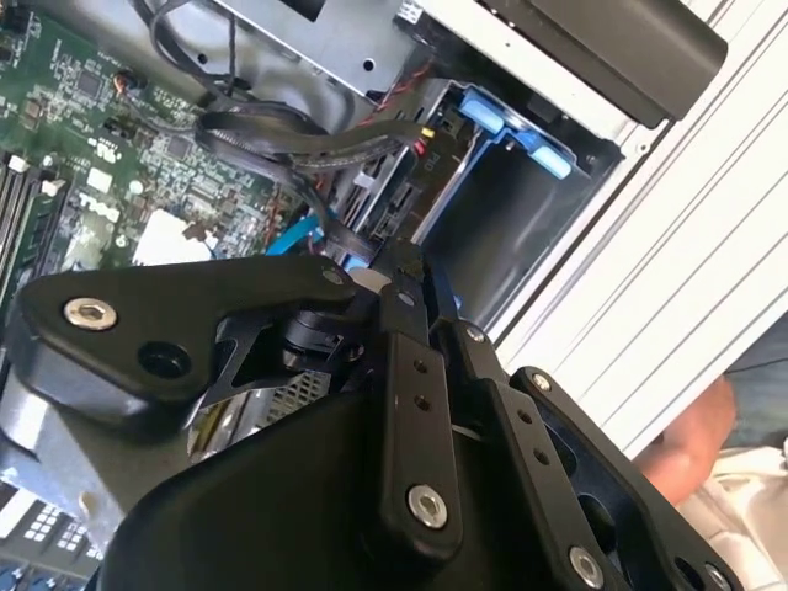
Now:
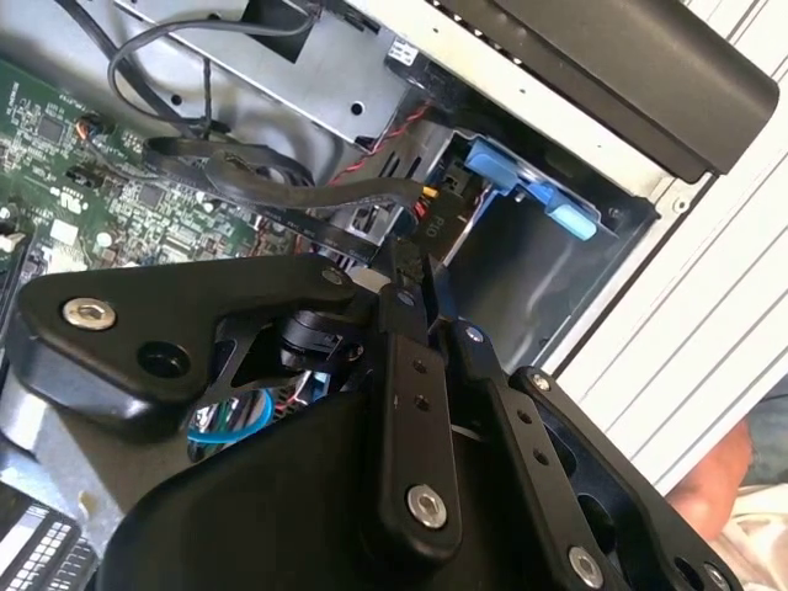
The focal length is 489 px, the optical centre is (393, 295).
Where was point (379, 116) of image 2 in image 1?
[388, 72]
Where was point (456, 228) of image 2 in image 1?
[450, 166]
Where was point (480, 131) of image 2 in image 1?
[473, 81]
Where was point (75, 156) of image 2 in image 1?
[111, 109]
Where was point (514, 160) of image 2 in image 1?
[501, 108]
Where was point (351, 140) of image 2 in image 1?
[362, 94]
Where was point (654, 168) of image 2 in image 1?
[620, 115]
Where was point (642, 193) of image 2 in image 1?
[609, 137]
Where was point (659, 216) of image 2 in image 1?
[624, 157]
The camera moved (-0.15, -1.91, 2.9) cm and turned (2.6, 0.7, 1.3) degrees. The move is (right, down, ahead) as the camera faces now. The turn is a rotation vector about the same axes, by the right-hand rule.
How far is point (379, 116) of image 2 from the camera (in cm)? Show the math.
In image 1: (388, 72)
Lens distortion: small
With the camera's turn undone = (388, 72) rotated by (-2.6, -0.7, -1.3) degrees = (377, 98)
Parallax in y = 98 - 116 = -18 px
Pixels from centre = 98 - 295 = -197 px
Depth = (focal length * move down - pixels from centre * move ahead) / parallax = (489 * (-1.91) - (-197) * 2.9) / (-18) = (-933.99 - (-571.3)) / (-18) = -362.69 / (-18) = 20.1 cm
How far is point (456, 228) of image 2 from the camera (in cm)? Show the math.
In image 1: (450, 166)
Lens distortion: small
With the camera's turn undone = (450, 166) rotated by (-2.6, -0.7, -1.3) degrees = (441, 188)
Parallax in y = 188 - 228 = -40 px
Pixels from centre = 188 - 295 = -107 px
Depth = (focal length * move down - pixels from centre * move ahead) / parallax = (489 * (-1.91) - (-107) * 2.9) / (-40) = (-933.99 - (-310.3)) / (-40) = -623.69 / (-40) = 15.6 cm
